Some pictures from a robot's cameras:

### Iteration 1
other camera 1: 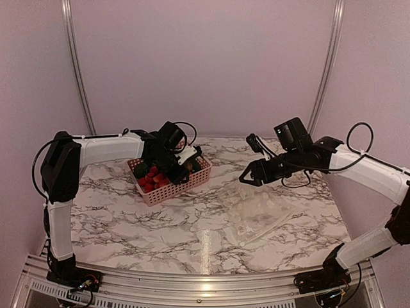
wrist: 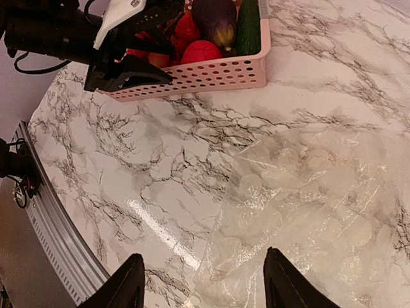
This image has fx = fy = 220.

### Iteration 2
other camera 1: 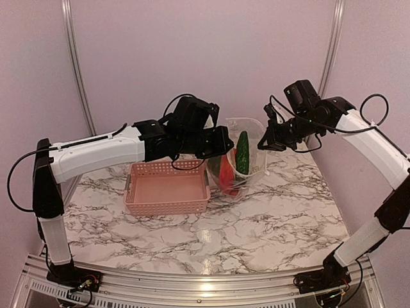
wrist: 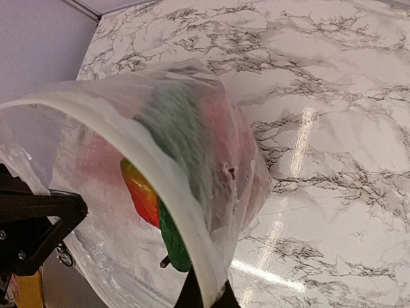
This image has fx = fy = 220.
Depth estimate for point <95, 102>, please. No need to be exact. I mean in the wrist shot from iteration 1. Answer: Its depth is about 432 mm.
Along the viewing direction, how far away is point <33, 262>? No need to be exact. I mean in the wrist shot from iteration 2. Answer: Approximately 109 mm.
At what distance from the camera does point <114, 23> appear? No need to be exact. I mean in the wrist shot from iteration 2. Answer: Its depth is about 601 mm.
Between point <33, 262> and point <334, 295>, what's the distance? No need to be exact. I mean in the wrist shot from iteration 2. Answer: Roughly 398 mm.
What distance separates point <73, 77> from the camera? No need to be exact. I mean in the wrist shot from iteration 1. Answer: I'd estimate 500 mm.
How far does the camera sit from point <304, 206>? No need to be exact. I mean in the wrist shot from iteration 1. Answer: About 246 mm from the camera.
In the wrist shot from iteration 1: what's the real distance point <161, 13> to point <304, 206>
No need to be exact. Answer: I get 258 mm.
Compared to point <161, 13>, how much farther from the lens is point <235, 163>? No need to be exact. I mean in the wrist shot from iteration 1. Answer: 137 mm farther.
